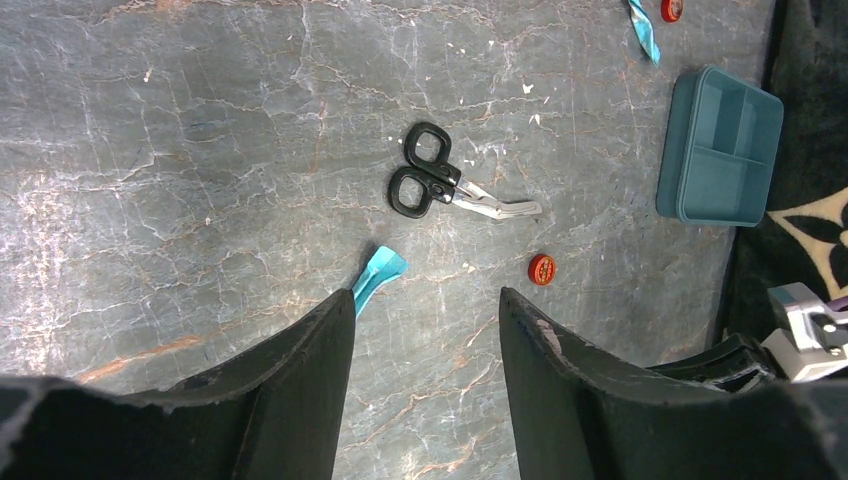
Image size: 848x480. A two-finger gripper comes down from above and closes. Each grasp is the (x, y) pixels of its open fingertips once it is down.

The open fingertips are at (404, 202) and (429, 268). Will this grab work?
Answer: No

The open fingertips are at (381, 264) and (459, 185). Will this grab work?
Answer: No

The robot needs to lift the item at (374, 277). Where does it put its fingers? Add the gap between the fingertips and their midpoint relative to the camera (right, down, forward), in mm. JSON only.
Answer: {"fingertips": [[359, 243], [392, 287]], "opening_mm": 39, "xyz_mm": [-35, 16, 277]}

